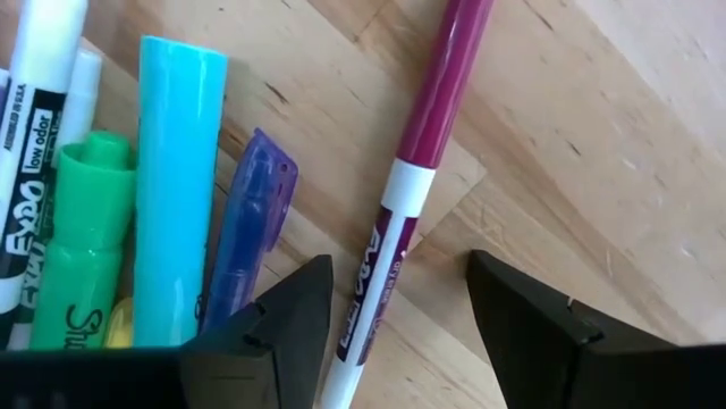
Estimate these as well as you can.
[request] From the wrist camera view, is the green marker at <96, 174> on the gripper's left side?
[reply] yes
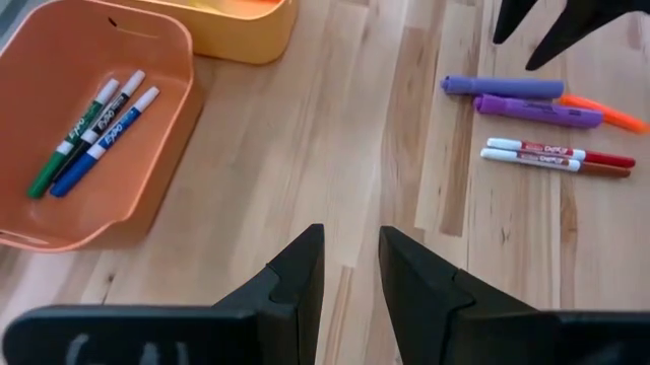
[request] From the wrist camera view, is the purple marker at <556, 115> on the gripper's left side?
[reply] no
